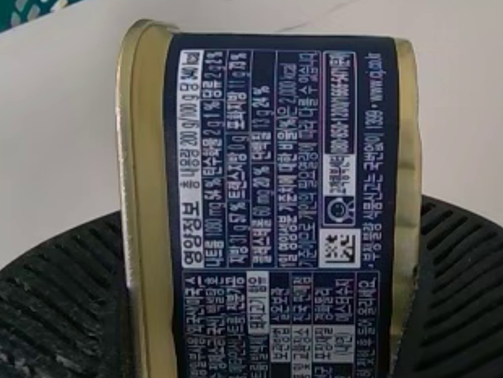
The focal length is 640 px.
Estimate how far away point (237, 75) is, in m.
0.096
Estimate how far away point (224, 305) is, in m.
0.100
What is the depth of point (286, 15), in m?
0.426
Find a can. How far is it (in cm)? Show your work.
Pixel: (270, 148)
Edge pixels: (127, 269), (415, 256)
Apparent span = sqrt((415 - 127)^2 + (269 - 256)^2) = 288 px
Real span: about 4.5 cm
Depth = focal length * real span / apparent span = 640 * 4.5 / 288 = 10.0 cm
